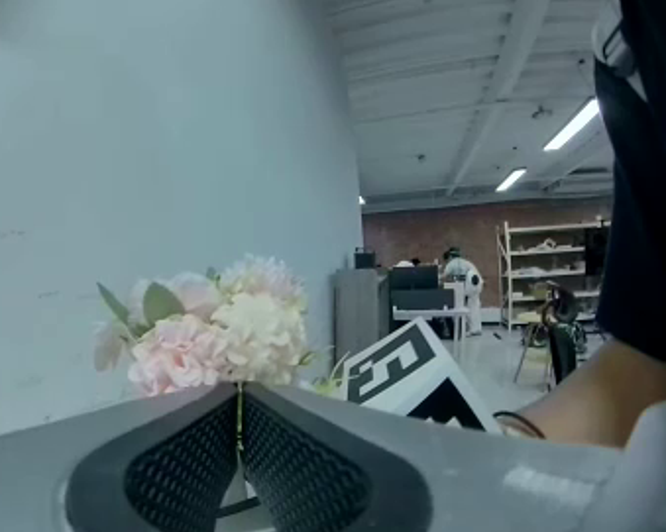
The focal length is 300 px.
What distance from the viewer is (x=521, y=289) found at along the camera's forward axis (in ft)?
16.899

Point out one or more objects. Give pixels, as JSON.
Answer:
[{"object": "thin green stem", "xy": [238, 419]}]

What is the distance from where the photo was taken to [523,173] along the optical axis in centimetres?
401.8

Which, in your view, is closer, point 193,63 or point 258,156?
point 193,63

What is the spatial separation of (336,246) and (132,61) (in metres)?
0.928

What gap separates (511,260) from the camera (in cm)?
516.4

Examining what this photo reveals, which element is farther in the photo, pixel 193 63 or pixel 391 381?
pixel 193 63

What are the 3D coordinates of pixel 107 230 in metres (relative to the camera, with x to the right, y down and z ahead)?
(-0.200, -0.030, 0.213)

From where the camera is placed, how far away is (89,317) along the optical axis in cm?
19.4

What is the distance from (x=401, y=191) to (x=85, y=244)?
4.860 metres

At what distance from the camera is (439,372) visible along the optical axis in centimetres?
12.8

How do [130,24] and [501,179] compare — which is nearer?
[130,24]

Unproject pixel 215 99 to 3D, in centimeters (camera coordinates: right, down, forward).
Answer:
(-17.0, -25.8, 38.6)

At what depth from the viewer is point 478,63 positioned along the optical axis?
2.074 m

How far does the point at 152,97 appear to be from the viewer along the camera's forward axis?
26.0 cm

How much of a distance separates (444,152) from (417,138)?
0.726 metres

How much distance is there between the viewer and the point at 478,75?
223.5 cm

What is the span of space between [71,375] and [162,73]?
34.6 centimetres
